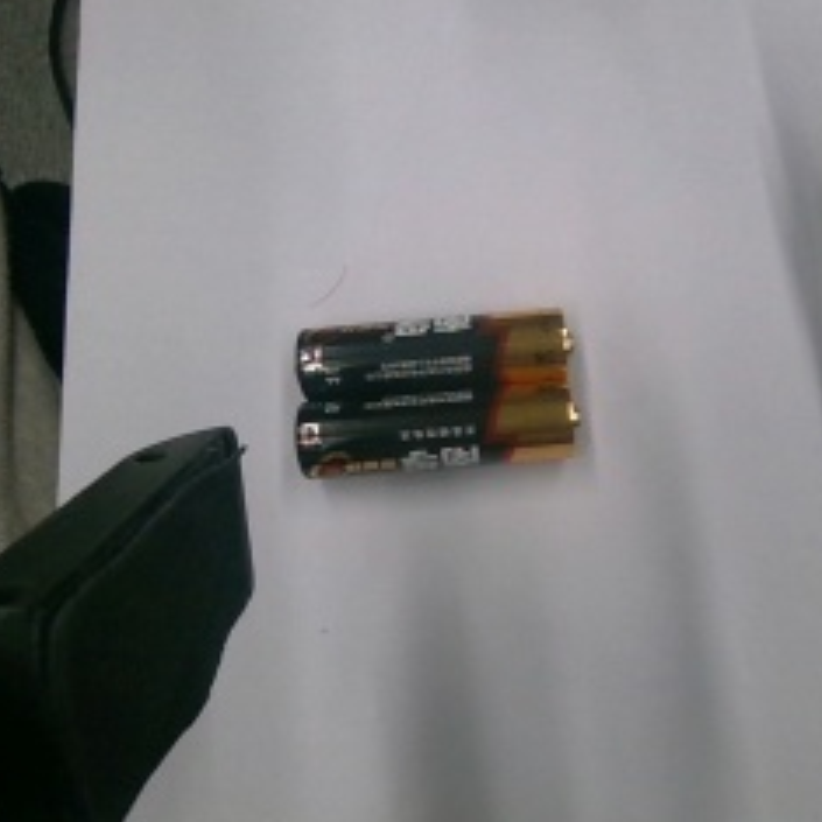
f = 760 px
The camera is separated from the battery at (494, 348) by 14 centimetres.
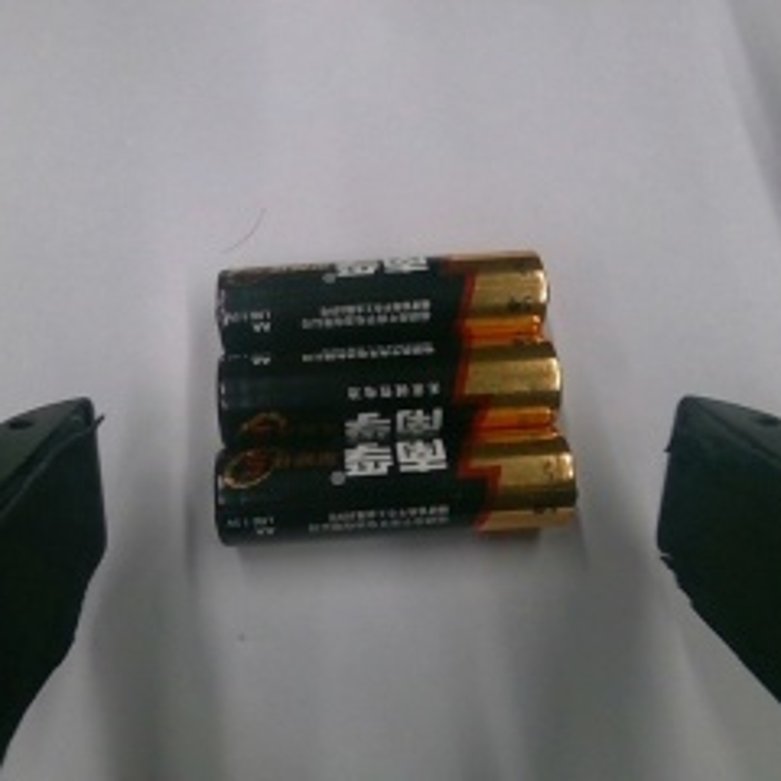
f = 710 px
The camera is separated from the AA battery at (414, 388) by 10 centimetres.
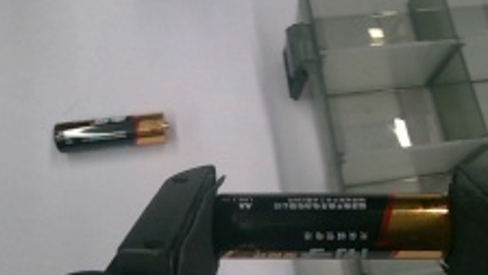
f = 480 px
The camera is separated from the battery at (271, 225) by 8 centimetres.
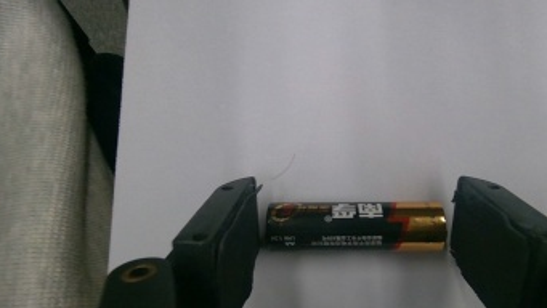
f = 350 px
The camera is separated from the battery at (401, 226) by 9 centimetres.
